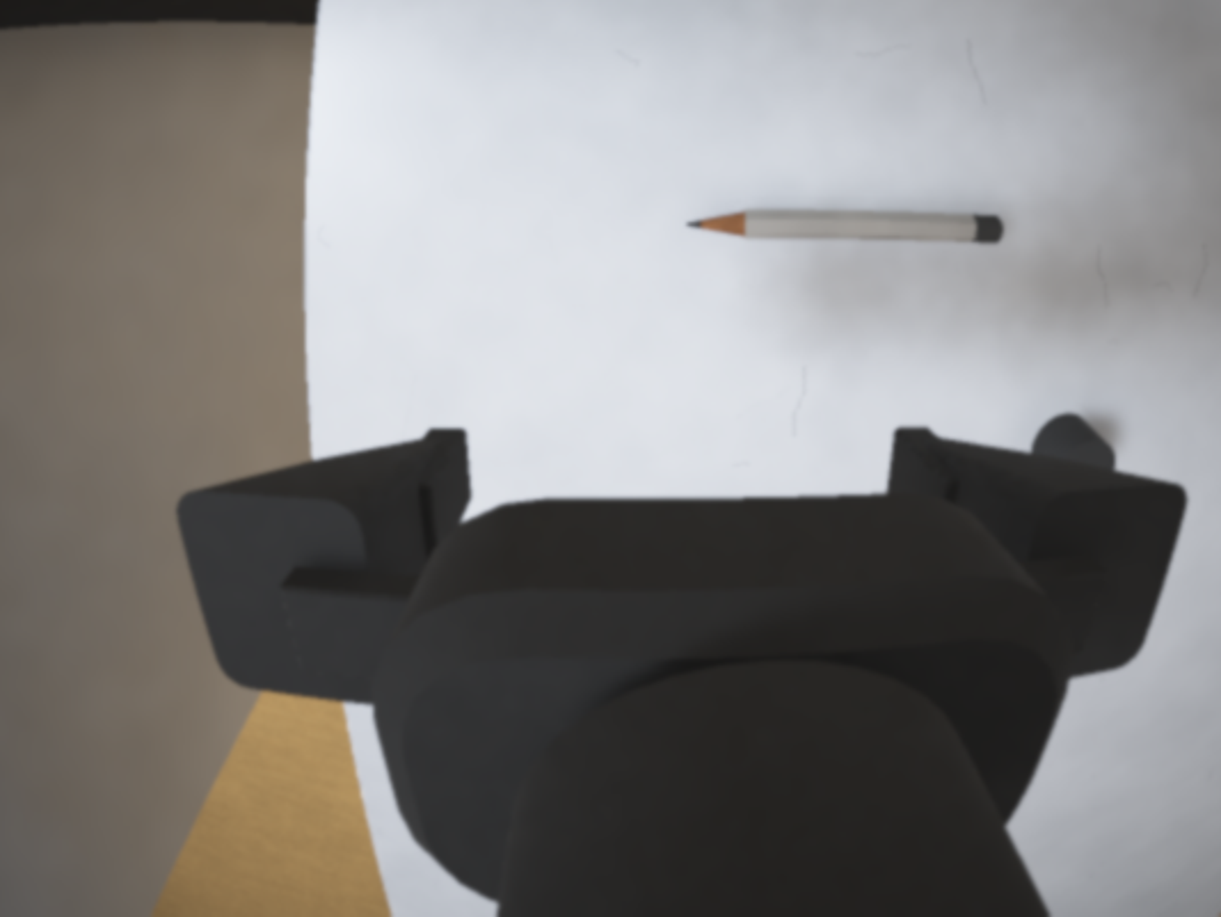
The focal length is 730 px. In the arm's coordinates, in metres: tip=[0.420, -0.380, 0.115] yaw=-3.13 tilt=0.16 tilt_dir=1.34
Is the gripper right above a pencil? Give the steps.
Pencil: at (858, 225)
Spot straight below the gripper: (674, 286)
Gap right in the image ~ 0.059 m
Gap up in the image ~ 0.024 m
Image right, in the arm's axes = (cos(yaw), sin(yaw)) = (cos(-3.13), sin(-3.13)) = (-1.000, -0.012)
Image up, in the arm's axes = (-sin(yaw), cos(yaw)) = (0.012, -1.000)
Move = gap right * image right + gap up * image up = 0.059 * (-1.000, -0.012) + 0.024 * (0.012, -1.000) = (-0.059, -0.025) m
Goal = tip + move = (0.420, -0.380) + (-0.059, -0.025) = (0.361, -0.405) m
Length of the move = sqrt((-0.059)**2 + (-0.025)**2) = 0.064 m
Lined up (within 0.02 m)? 0.064 >= 0.02, so no
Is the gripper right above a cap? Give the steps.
Cap: at (1073, 442)
Spot straight below the gripper: (674, 286)
Gap right in the image ~ 0.153 m
Gap up in the image ~ -0.050 m
Image right, in the arm's axes = (cos(yaw), sin(yaw)) = (cos(-3.13), sin(-3.13)) = (-1.000, -0.012)
Image up, in the arm's axes = (-sin(yaw), cos(yaw)) = (0.012, -1.000)
Move = gap right * image right + gap up * image up = 0.153 * (-1.000, -0.012) + (-0.050) * (0.012, -1.000) = (-0.154, 0.048) m
Goal = tip + move = (0.420, -0.380) + (-0.154, 0.048) = (0.266, -0.332) m
Length of the move = sqrt((-0.154)**2 + 0.048**2) = 0.161 m
Lined up (within 0.02 m)? 0.161 >= 0.02, so no
